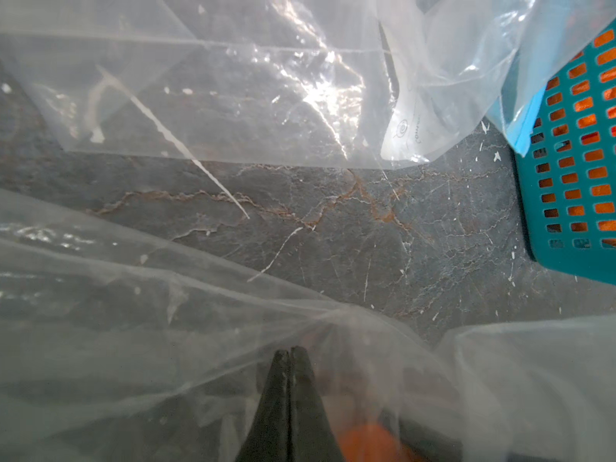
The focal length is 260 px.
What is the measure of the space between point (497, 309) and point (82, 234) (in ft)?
0.763

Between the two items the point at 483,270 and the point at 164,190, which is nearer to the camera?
the point at 164,190

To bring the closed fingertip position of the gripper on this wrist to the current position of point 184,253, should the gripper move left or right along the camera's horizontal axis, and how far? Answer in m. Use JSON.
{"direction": "left", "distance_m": 0.036}

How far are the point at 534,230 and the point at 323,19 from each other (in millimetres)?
215

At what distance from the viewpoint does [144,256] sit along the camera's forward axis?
8.0cm

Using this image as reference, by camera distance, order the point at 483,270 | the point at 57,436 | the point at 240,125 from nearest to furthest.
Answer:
the point at 57,436
the point at 240,125
the point at 483,270

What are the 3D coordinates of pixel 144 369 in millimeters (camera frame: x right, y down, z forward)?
(-50, 40, 77)

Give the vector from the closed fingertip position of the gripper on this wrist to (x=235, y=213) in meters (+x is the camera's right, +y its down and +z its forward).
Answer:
(-0.022, -0.054, 0.002)

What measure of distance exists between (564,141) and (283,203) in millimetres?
212

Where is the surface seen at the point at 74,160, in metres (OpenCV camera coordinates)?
(-0.072, -0.020, 0.074)

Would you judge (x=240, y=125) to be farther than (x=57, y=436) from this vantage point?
Yes

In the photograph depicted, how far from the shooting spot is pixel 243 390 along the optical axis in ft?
0.304

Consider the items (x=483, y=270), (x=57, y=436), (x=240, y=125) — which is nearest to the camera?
(x=57, y=436)

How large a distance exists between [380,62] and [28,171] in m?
0.138

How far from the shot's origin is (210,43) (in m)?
0.095

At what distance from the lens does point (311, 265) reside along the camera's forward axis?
0.375ft

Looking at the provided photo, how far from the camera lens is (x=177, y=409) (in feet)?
0.267

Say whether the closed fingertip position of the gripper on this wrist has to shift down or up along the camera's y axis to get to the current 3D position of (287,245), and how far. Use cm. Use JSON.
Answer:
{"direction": "up", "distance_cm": 4.2}

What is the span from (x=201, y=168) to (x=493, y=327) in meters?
0.202

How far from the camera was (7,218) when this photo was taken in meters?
0.066

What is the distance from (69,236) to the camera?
0.072 metres

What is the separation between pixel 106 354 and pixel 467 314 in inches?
7.31

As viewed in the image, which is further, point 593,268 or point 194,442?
point 593,268

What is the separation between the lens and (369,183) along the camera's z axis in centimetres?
13.6

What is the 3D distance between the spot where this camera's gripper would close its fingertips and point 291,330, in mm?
12

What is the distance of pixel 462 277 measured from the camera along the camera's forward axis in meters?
0.171

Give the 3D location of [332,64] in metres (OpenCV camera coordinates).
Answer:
(0.011, -0.070, 0.114)
